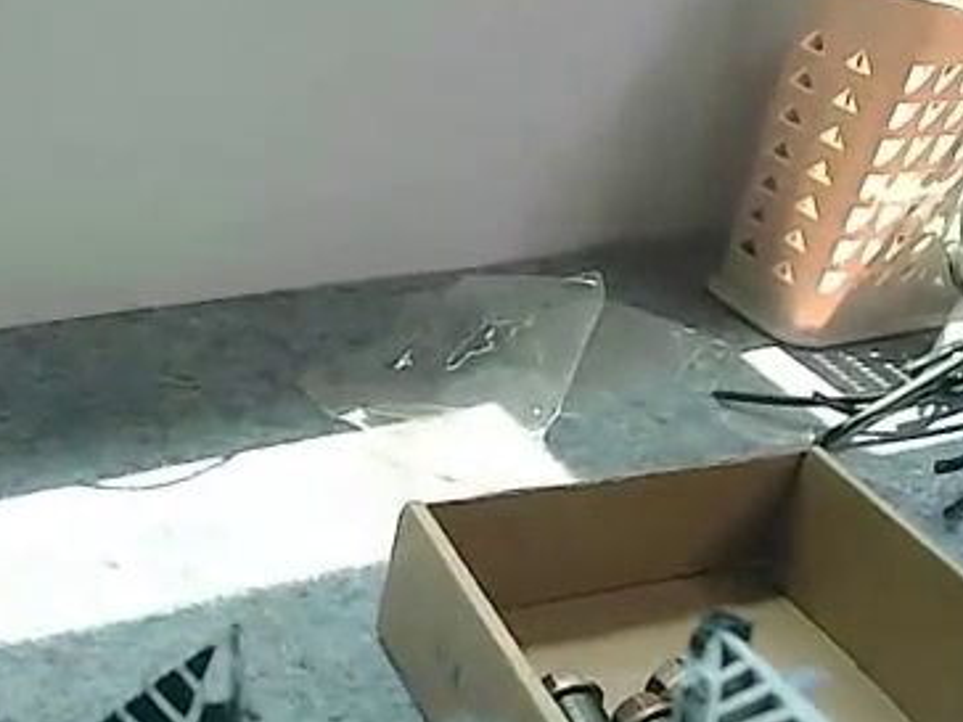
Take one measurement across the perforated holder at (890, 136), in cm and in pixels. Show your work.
True size ≈ 9.2 cm
Opposite edges: (768, 115), (962, 184)
Size in pixels = √((962 − 768)² + (184 − 115)²) = 206 px
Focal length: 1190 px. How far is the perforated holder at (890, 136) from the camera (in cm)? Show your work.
Depth = focal length × true size / size in pixels = 1190 × 9.2 / 206 = 53.1 cm
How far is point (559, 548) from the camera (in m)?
0.372
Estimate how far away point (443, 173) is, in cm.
54.9
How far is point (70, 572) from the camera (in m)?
0.372
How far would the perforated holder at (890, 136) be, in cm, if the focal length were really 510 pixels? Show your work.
Depth = focal length × true size / size in pixels = 510 × 9.2 / 206 = 22.8 cm
